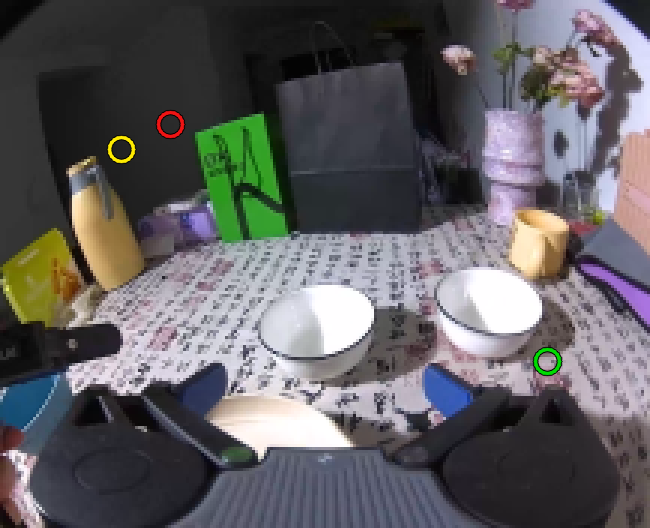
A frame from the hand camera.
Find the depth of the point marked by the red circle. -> 240 centimetres.
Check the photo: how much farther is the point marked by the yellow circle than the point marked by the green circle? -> 215 centimetres.
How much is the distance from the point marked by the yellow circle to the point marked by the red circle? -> 64 centimetres.
